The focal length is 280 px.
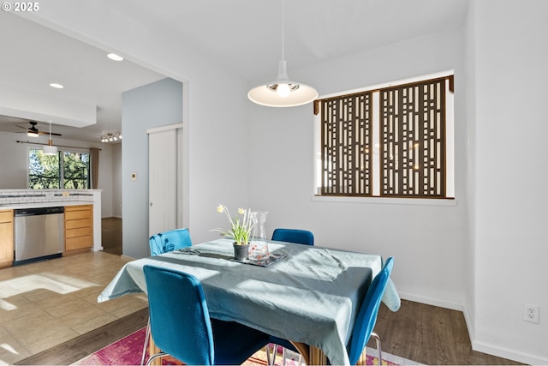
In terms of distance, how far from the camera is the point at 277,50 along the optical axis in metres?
3.31

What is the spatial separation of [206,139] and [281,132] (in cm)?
106

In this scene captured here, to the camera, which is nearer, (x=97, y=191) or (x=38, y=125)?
(x=97, y=191)

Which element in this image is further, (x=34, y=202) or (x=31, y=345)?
(x=34, y=202)

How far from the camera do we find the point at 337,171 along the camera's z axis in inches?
140

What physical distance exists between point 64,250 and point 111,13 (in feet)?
14.1

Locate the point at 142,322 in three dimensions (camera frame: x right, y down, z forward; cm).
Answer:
(-121, 128, 254)

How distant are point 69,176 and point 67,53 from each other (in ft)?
23.0

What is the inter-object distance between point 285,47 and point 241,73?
96cm

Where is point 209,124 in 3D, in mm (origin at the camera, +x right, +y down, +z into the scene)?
(-830, -748, 3553)

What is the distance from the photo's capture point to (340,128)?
3.53 m

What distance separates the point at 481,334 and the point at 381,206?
1.43 m

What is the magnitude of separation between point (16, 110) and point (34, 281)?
2.81 meters

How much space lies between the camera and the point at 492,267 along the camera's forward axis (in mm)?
2100

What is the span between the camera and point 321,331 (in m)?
1.09

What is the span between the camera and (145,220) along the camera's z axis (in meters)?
4.33

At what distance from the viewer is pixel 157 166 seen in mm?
4160

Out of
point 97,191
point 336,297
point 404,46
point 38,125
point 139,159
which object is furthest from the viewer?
point 38,125

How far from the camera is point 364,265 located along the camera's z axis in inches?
68.7

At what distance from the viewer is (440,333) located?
2355 millimetres

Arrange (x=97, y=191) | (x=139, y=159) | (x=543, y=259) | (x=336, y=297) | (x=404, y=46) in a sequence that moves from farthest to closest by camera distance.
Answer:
(x=97, y=191)
(x=139, y=159)
(x=404, y=46)
(x=543, y=259)
(x=336, y=297)

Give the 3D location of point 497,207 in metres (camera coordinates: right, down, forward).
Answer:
(1.68, 0.18, 2.09)

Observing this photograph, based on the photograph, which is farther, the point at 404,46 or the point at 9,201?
the point at 9,201
